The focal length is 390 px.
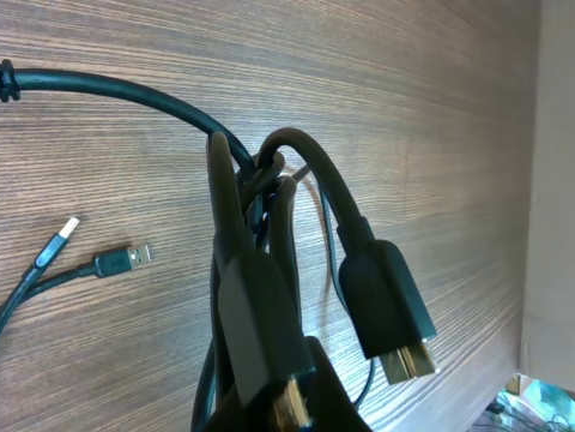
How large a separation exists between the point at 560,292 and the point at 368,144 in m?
0.633

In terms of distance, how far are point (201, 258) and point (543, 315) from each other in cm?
80.6

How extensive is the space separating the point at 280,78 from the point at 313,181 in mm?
93

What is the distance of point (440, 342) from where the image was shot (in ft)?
1.829

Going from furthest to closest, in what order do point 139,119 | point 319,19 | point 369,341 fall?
1. point 319,19
2. point 139,119
3. point 369,341

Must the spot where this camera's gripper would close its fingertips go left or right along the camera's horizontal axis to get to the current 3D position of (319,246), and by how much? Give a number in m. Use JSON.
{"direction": "right", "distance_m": 0.030}

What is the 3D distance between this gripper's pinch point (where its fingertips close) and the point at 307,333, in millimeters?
281

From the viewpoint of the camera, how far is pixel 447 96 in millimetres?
503

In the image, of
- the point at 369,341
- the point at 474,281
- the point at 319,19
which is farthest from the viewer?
the point at 474,281

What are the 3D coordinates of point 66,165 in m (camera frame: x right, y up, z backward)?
(-0.124, 0.029, -0.218)

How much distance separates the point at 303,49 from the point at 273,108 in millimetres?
62

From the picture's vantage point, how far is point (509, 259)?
72.6cm

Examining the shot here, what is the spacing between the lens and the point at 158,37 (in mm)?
246

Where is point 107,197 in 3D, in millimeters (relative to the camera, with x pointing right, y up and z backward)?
(-108, 11, -234)

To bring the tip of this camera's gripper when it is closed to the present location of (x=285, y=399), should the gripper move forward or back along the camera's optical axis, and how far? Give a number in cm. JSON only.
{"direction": "back", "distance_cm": 3.5}

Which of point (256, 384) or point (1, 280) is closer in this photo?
point (256, 384)

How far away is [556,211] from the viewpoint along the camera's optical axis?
0.750 m

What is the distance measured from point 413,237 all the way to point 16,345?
0.407m

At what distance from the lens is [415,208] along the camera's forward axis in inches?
18.65

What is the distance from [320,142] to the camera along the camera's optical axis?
35.4 cm

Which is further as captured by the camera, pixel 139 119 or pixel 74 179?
pixel 139 119

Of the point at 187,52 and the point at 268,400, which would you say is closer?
the point at 268,400

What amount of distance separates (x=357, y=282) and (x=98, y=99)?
0.205 m

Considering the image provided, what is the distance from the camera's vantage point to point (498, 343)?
2.399ft

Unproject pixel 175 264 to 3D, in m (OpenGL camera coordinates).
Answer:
(-0.077, -0.033, -0.268)

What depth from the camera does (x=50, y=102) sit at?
210 mm

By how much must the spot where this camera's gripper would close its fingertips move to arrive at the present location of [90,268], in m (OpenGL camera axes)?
(-0.116, 0.003, -0.134)
